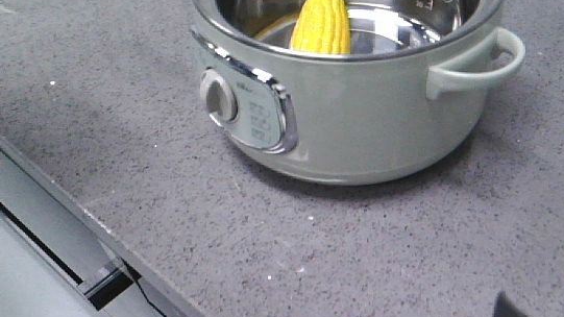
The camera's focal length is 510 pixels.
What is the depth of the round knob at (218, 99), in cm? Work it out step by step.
Real size ≈ 3.9 cm
Edge pixels: (206, 69), (228, 121)
Size in the image = √((228 - 206)² + (121 - 69)²) = 56 px
Depth = focal length · real size / size in the image = 510 · 3.9 / 56 = 35.5 cm
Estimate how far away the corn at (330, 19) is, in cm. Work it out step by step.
Real size ≈ 4.2 cm
Edge pixels: (298, 19), (348, 19)
Size in the image = 348 - 298 = 50 px
Depth = focal length · real size / size in the image = 510 · 4.2 / 50 = 42.8 cm
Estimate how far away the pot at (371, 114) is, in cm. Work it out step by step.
Real size ≈ 20.8 cm
Edge pixels: (200, 78), (507, 78)
Size in the image = 507 - 200 = 307 px
Depth = focal length · real size / size in the image = 510 · 20.8 / 307 = 34.6 cm
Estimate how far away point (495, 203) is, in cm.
41.5
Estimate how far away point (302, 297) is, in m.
0.363
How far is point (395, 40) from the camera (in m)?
0.488
